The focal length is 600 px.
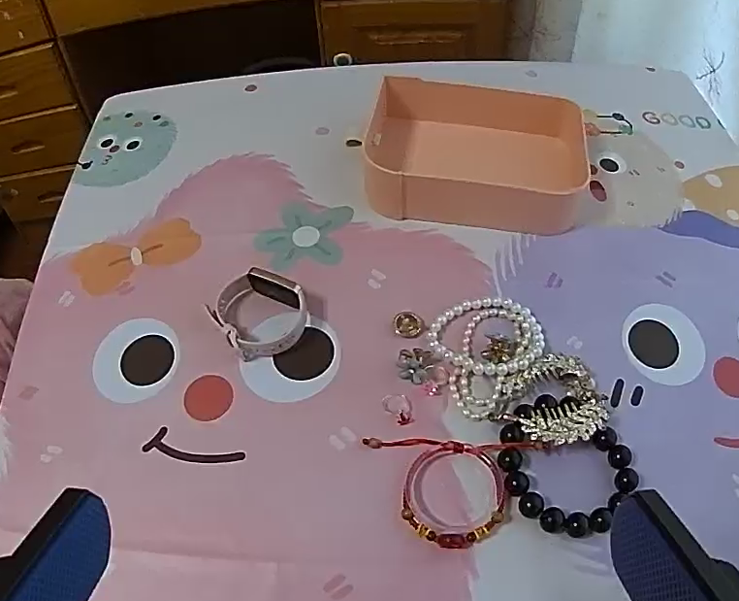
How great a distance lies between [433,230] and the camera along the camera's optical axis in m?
0.459

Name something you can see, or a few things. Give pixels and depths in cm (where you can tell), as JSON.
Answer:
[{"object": "black bead bracelet", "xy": [566, 480]}, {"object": "watch-like band", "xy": [263, 315]}, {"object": "gold leaf clip", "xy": [562, 417], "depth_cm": 34.2}, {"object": "red cord bracelet", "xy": [450, 494]}, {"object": "ring", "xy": [401, 412]}, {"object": "empty pink tray", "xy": [479, 154], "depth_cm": 50.6}]

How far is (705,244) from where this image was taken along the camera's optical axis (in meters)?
0.444

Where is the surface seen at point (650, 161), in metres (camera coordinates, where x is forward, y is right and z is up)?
(0.504, 0.261, 0.131)

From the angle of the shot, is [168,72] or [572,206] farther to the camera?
[168,72]

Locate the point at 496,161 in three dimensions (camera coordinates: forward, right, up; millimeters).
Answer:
(500, 109, 120)

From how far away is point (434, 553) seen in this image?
1.041ft

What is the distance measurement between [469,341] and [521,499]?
0.117 metres

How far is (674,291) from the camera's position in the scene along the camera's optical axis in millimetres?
417

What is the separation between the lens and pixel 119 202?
0.497 meters

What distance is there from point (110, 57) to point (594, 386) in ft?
3.844

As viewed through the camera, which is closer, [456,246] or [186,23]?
[456,246]

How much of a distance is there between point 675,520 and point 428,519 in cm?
25.5

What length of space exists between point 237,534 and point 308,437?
0.075 metres

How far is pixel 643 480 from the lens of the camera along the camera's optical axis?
13.17 inches

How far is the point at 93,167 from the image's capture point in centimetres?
52.9

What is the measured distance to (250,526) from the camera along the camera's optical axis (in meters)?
0.330

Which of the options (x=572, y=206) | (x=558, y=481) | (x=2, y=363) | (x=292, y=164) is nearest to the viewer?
(x=558, y=481)
